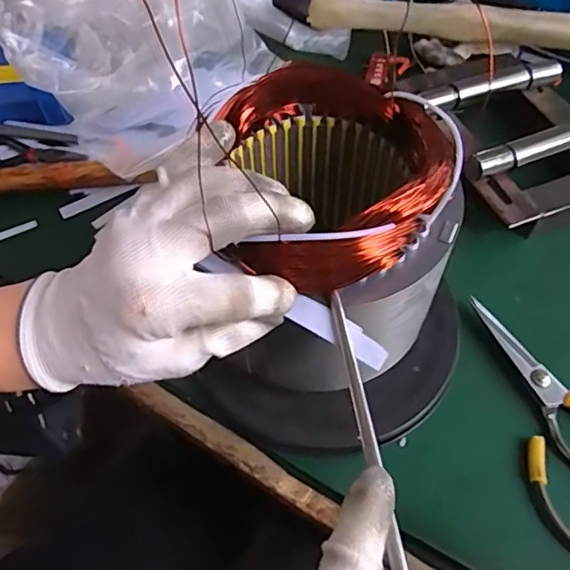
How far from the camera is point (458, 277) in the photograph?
444 millimetres

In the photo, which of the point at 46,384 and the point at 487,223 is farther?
the point at 487,223

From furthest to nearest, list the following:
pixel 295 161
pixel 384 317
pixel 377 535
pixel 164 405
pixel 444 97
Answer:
pixel 444 97, pixel 164 405, pixel 295 161, pixel 384 317, pixel 377 535

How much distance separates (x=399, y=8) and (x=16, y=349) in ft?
1.729

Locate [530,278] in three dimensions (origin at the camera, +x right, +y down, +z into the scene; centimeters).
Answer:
(19.7, -0.6, 45.3)

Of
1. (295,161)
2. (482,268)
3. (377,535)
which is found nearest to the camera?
(377,535)

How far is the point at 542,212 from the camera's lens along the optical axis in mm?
446

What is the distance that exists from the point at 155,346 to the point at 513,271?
32.5cm

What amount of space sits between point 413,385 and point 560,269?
0.175 metres

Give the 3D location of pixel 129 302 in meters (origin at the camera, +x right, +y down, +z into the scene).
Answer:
(-0.062, 0.007, 0.220)

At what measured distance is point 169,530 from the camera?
1.688ft

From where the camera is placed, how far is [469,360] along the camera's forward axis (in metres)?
0.418

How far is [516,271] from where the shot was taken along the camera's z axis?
0.455 m

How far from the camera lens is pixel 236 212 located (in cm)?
22.8

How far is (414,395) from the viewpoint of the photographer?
378 millimetres

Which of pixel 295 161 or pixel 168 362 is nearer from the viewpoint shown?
pixel 168 362

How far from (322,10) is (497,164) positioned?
11.01 inches

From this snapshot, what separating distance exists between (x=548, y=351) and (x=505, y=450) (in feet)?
0.295

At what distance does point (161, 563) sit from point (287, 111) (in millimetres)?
393

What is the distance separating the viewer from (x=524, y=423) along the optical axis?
0.382 metres

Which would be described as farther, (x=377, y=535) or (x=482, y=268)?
(x=482, y=268)

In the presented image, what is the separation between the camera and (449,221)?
290mm

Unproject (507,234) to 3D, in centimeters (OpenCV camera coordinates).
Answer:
(18.6, -4.3, 47.0)
